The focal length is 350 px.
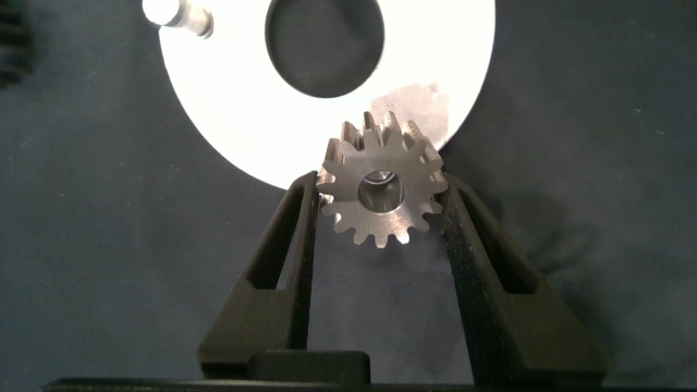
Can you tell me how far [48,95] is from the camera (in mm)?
160

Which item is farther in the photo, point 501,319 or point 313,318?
point 313,318

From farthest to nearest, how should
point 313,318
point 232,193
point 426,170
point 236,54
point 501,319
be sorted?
point 313,318 > point 232,193 > point 236,54 > point 426,170 > point 501,319

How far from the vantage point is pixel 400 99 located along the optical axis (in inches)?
5.89

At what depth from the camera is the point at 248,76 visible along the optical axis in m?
0.149

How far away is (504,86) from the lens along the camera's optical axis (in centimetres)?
15.6

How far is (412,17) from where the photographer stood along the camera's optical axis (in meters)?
0.141

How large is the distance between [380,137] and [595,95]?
4.45 inches

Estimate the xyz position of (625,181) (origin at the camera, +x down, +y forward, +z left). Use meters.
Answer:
(-0.007, 0.167, -0.133)

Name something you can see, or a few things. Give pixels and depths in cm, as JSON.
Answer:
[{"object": "white carrier disc", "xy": [218, 98], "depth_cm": 15.1}]

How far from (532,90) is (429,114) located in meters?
0.049

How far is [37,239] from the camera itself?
18.1cm

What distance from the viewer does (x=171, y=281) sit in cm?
18.6

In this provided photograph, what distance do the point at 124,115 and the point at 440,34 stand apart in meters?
0.145

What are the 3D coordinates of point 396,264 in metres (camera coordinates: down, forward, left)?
(0.035, 0.182, -0.025)

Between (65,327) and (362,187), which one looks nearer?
(362,187)

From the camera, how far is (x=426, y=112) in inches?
5.94

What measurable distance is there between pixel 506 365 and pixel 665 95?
0.162m
